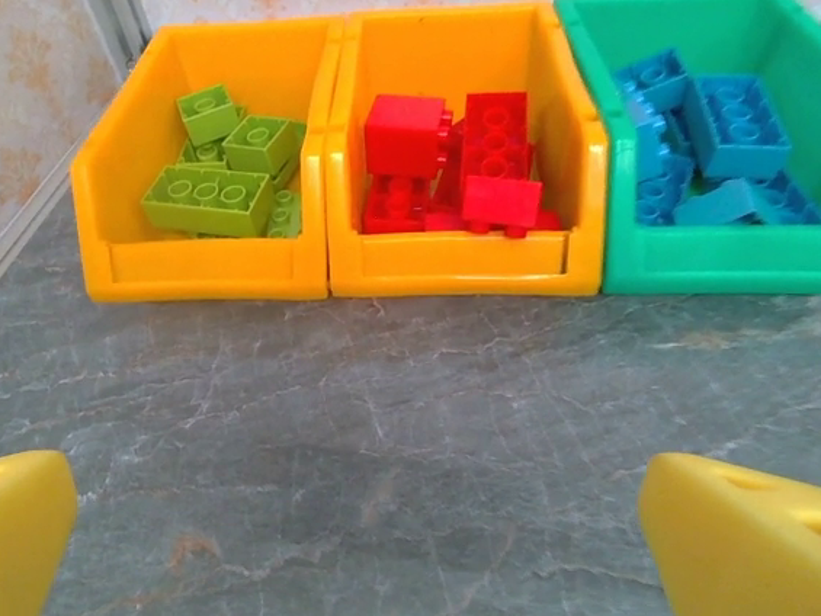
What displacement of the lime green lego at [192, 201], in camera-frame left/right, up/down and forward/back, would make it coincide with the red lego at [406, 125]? right: 4.5 inches, up: 1.4 inches and back: 0.7 inches
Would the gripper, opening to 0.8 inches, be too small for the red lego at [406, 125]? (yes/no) yes
